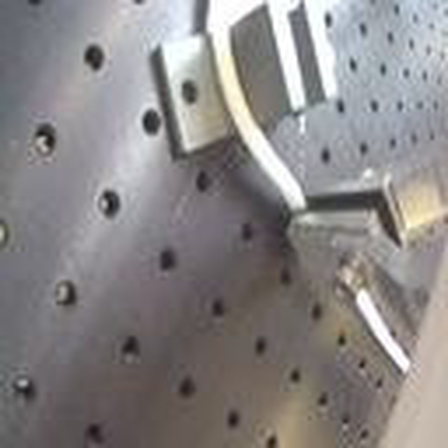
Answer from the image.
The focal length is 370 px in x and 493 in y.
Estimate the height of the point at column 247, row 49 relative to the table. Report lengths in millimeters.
approximately 15 mm
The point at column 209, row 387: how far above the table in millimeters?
approximately 0 mm
